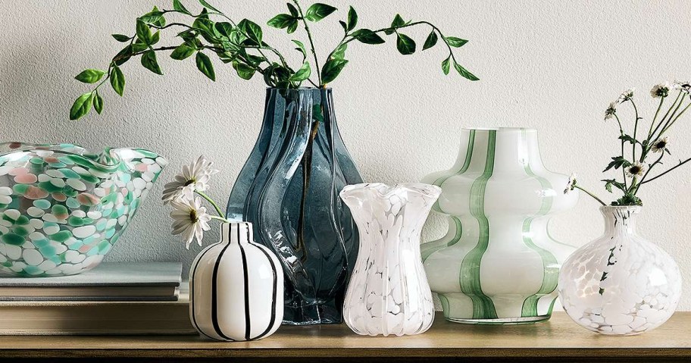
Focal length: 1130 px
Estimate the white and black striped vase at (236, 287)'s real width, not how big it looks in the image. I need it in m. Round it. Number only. 0.1
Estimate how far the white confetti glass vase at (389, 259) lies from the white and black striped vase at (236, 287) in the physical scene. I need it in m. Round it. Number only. 0.2
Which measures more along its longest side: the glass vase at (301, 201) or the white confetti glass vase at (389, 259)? glass vase
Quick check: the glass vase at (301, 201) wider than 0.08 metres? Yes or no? yes
